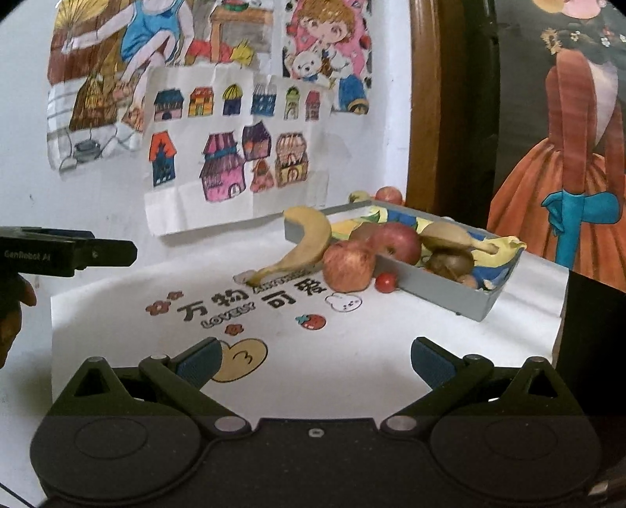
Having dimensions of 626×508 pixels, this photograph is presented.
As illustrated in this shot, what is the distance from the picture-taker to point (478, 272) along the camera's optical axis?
1.282 ft

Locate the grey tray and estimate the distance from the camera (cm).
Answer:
(438, 279), 30.4 cm

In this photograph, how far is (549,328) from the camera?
0.259m

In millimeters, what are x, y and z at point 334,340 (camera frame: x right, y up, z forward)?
(17, -67, 271)

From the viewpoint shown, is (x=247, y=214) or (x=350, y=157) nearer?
(x=247, y=214)

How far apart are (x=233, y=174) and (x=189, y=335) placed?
0.934 feet

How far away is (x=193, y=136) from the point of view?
38.1 centimetres

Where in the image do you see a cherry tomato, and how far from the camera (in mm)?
[386,281], 341 mm

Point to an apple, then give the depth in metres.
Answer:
(397, 240), 0.348 metres

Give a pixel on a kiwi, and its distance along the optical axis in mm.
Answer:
(450,262), 335 mm

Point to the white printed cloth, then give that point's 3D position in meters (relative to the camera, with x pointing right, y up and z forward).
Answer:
(352, 352), at (0.033, -0.074, 0.255)

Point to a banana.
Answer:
[454,235]

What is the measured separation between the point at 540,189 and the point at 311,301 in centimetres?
73.1

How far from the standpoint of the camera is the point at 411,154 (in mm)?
661

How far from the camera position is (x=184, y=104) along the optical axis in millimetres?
348

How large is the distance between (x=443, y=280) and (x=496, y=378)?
0.244 m

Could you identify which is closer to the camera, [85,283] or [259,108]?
[85,283]

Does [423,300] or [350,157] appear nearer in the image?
[423,300]

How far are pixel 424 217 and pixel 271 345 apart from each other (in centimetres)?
43.4

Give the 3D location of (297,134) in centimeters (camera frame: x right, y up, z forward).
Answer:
(-3.6, 25.4, 50.6)

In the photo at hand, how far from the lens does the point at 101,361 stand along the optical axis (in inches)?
2.76

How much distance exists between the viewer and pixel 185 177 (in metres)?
0.398

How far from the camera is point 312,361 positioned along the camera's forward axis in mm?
244
